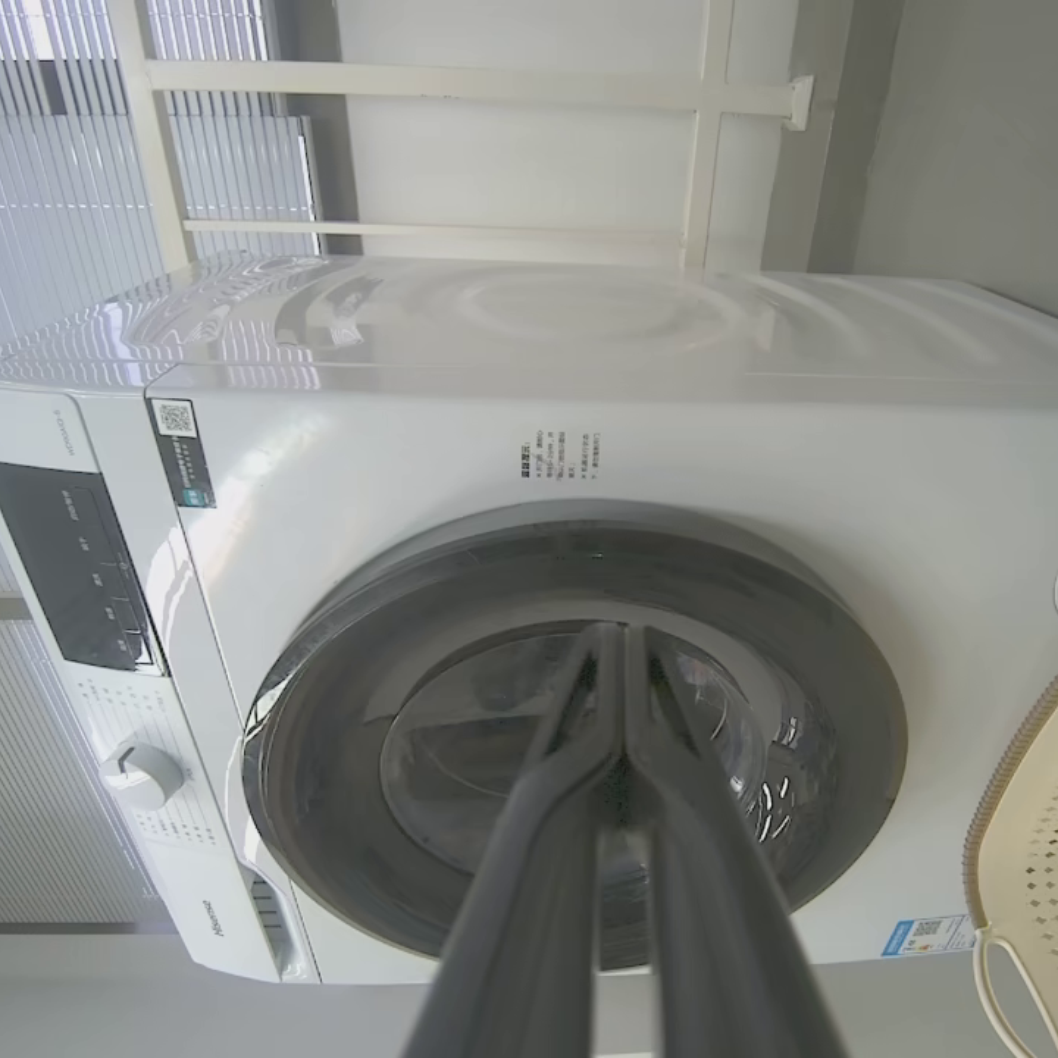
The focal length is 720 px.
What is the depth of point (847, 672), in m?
0.437
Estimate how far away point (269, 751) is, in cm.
46.0
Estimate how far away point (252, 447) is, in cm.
39.5
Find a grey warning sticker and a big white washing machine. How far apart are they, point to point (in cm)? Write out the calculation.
Grey warning sticker: pixel (562, 453), depth: about 40.4 cm
Big white washing machine: pixel (346, 472), depth: about 40.4 cm
Offset across the image: about 12.2 cm
Depth offset = 40.4 - 40.4 = 0.0 cm
Distance = sqrt(offset across the image^2 + depth offset^2) = sqrt(12.2^2 + 0.0^2) = 12.2 cm
